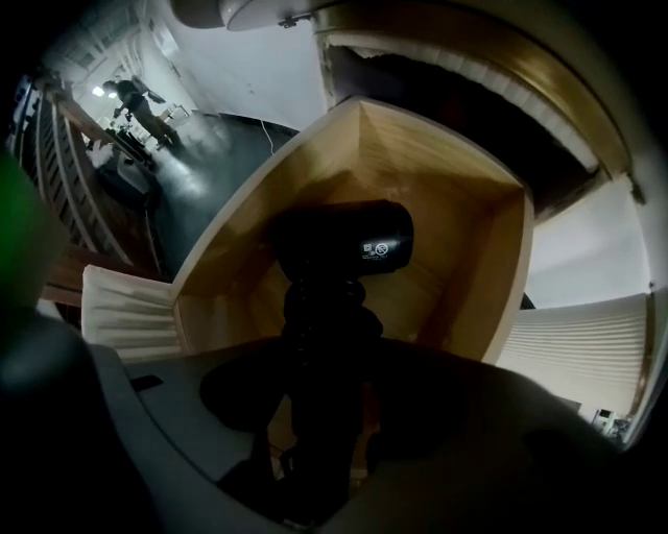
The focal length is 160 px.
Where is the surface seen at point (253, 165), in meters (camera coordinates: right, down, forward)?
(-0.618, -0.771, 1.050)

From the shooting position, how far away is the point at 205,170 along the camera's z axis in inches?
44.54

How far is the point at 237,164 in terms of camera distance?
108.1 cm

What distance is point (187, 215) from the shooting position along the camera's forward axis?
0.988m

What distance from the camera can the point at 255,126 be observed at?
1.236 m

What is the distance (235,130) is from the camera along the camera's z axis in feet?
4.202

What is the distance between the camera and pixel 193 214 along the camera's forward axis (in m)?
0.980

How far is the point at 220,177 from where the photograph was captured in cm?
105.9

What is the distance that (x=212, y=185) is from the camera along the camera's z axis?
104.7 cm
